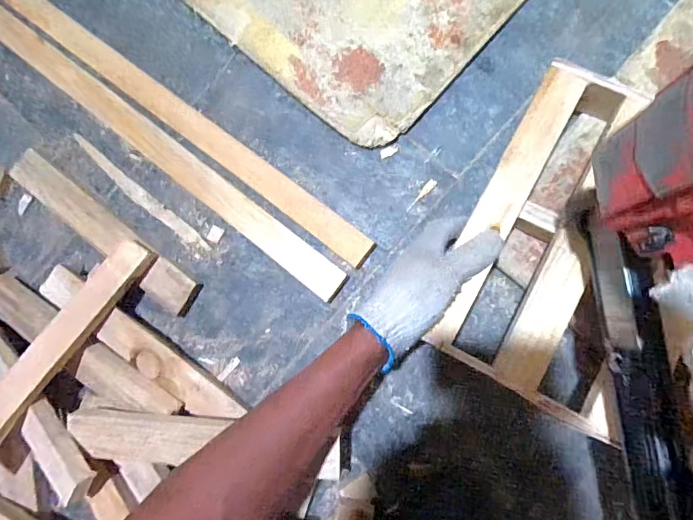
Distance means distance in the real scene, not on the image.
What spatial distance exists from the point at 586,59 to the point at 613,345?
1.065 feet

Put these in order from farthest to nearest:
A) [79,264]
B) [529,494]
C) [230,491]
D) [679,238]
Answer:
1. [79,264]
2. [529,494]
3. [230,491]
4. [679,238]

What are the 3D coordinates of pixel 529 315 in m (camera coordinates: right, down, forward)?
(0.162, 0.048, 0.389)

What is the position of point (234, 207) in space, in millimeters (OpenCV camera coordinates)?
(-126, -60, 495)

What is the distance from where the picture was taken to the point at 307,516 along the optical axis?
1.562ft

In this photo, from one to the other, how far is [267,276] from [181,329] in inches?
4.71

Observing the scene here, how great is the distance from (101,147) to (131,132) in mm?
45

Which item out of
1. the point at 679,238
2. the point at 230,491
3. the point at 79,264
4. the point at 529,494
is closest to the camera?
the point at 679,238

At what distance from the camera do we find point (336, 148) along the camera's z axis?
0.50m

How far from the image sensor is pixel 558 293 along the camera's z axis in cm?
38.7

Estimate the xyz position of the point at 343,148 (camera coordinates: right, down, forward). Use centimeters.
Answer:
(-0.3, -12.8, 49.8)

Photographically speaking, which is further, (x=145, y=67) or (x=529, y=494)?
(x=145, y=67)

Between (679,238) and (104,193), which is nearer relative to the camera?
(679,238)

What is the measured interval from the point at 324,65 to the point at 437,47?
0.417 feet

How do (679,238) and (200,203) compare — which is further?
(200,203)

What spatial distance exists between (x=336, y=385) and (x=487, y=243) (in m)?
0.18

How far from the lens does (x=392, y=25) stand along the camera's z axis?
0.48 metres

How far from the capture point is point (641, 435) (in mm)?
314

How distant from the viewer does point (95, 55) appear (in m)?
0.53

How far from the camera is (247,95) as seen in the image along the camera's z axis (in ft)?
1.70

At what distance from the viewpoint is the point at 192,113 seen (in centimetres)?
51.4

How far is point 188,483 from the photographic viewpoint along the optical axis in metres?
0.32

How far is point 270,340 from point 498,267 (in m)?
0.26
